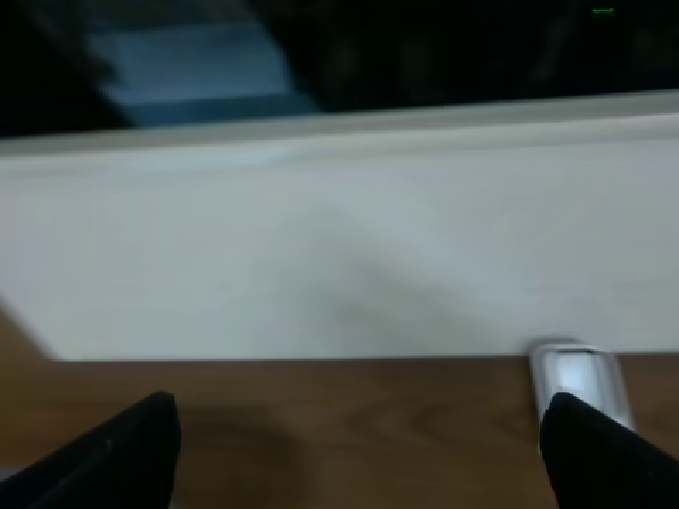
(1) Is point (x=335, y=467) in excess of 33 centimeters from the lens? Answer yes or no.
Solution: yes
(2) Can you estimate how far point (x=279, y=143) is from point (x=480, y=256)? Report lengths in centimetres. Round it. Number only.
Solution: 27
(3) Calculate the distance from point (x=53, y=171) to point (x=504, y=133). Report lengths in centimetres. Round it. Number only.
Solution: 50
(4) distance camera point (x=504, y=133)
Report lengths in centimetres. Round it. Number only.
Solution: 45
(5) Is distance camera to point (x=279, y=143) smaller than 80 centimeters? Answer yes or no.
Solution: yes
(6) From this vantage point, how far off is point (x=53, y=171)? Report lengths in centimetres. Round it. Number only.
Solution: 53
